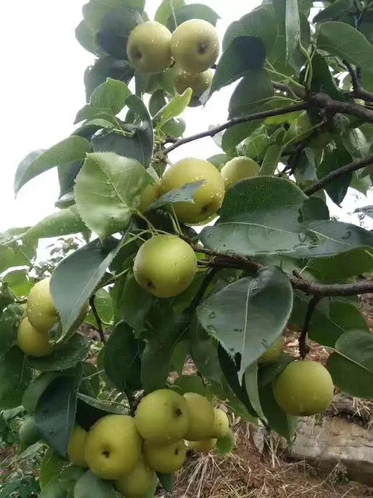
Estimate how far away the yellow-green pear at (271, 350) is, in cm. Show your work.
Edge pixels: (283, 337), (258, 363)
Actual size ≈ 4.6 cm
Size in pixels = √((283 − 258)² + (363 − 337)²) = 36 px
Focal length ≈ 450 px
Depth = focal length × actual size ÷ size in pixels = 450 × 4.6 ÷ 36 = 57.5 cm
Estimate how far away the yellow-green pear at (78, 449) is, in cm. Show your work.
Edge pixels: (78, 425), (77, 466)
Actual size ≈ 5.6 cm
Size in pixels = √((78 − 77)² + (466 − 425)²) = 41 px
Depth = focal length × actual size ÷ size in pixels = 450 × 5.6 ÷ 41 = 61.5 cm
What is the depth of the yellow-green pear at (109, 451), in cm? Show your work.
Edge pixels: (112, 414), (112, 480)
Actual size ≈ 8.4 cm
Size in pixels = 480 − 414 = 66 px
Depth = focal length × actual size ÷ size in pixels = 450 × 8.4 ÷ 66 = 57.3 cm
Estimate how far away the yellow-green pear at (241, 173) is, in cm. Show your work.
Edge pixels: (223, 179), (257, 163)
Actual size ≈ 5.8 cm
Size in pixels = √((257 − 223)² + (179 − 163)²) = 38 px
Depth = focal length × actual size ÷ size in pixels = 450 × 5.8 ÷ 38 = 68.7 cm
